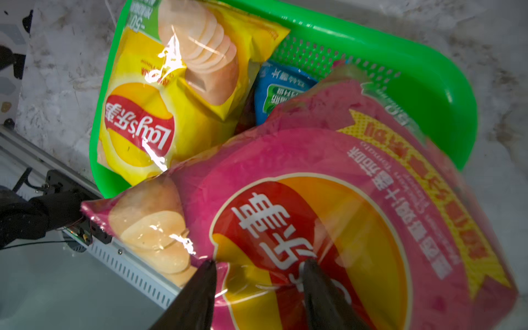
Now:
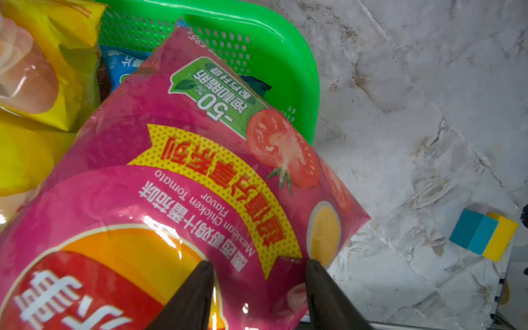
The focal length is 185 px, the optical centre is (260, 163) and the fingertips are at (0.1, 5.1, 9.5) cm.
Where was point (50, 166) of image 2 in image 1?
[208, 145]
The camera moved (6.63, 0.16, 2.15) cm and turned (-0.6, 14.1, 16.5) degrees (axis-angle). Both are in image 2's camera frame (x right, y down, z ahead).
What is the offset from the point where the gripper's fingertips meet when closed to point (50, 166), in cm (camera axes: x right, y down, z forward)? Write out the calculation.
Same point in image 1: (208, 145)
Lens distortion: small
Corrected for the turn = (208, 145) rotated by (0.6, -14.1, -16.5) degrees = (151, 165)
Shift in x = 151 - 50 = 101 px
Pixels from centre = 151 - 260 = -109 px
Depth = (focal length · move right - pixels from centre · move ahead) / shift = (185 · 6.63 - (-109) · 2.15) / 101 = (1226.55 - (-234.35)) / 101 = 1460.9 / 101 = 14.5 cm
Right of the camera = (x - centre x) · depth / focal length = (50 - 260) · 14.5 / 185 = -16.5 cm
Down from the camera = (y - centre y) · depth / focal length = (166 - 163) · 14.5 / 185 = 0.2 cm
From the fingertips = (right, down, depth) - fingertips = (-16.5, 0.2, 14.5) - (0.1, 5.1, 9.5) = (-16.6, -4.9, 5.0) cm
Is that point where the fingertips would close? no
